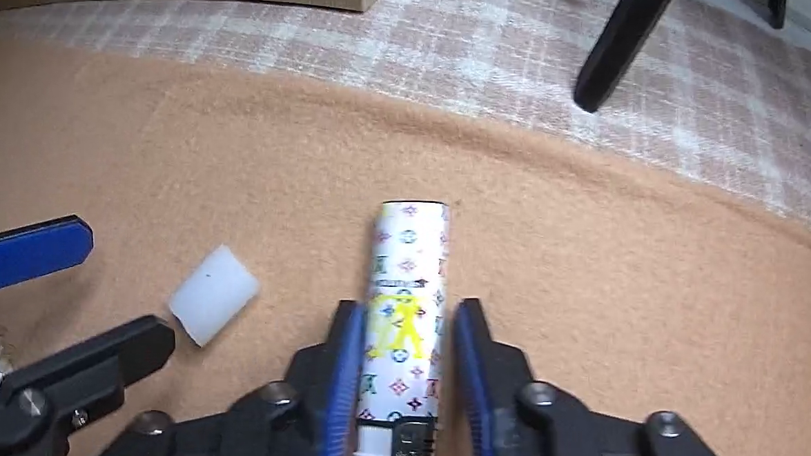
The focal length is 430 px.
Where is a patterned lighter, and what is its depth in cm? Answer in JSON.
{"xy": [406, 296], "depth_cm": 11.9}
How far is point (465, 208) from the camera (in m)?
0.143
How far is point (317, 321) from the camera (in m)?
0.130
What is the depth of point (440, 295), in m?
0.122
